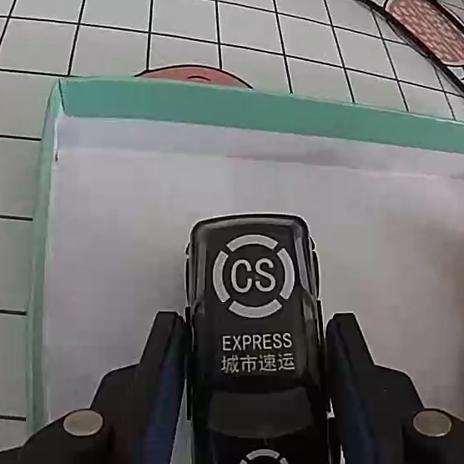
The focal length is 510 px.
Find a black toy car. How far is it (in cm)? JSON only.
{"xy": [264, 450], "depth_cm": 9.6}
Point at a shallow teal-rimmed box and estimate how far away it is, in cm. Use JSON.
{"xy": [107, 100], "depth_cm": 14.3}
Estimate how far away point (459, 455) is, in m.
0.067
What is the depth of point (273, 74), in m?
0.209
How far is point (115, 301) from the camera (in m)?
0.137
